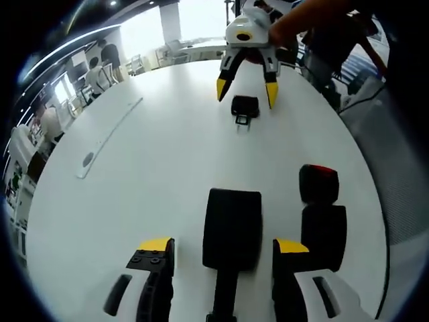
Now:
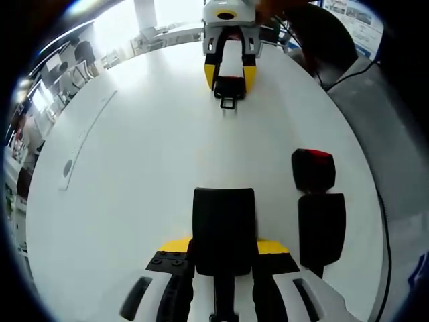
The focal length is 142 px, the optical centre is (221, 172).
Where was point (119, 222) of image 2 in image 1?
[129, 213]
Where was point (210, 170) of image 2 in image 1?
[222, 176]
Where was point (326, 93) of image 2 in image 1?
[338, 115]
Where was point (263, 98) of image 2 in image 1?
[277, 117]
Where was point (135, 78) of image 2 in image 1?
[159, 88]
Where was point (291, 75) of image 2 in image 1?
[305, 97]
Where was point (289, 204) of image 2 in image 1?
[294, 214]
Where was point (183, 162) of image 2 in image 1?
[198, 167]
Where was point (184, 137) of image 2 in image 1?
[201, 145]
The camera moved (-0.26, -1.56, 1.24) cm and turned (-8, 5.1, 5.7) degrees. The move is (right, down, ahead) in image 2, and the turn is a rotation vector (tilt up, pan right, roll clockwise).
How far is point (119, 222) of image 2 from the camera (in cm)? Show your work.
Same point in image 1: (129, 213)
Lens distortion: too large to triangulate
Depth by eye ≈ 13.0 cm
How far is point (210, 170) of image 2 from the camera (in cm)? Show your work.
Same point in image 1: (222, 176)
Lens distortion: small
Corrected for the turn = (222, 176) rotated by (8, -5.1, -5.7) degrees = (209, 157)
Parallax in y = 157 - 170 = -13 px
Pixels from centre = 157 - 172 = -15 px
Depth = (focal length × move down - pixels from centre × move ahead) / parallax = (142 × (-1.56) - (-15) × 1.24) / (-13) = (-221.52 - (-18.6)) / (-13) = -202.92 / (-13) = 15.6 cm
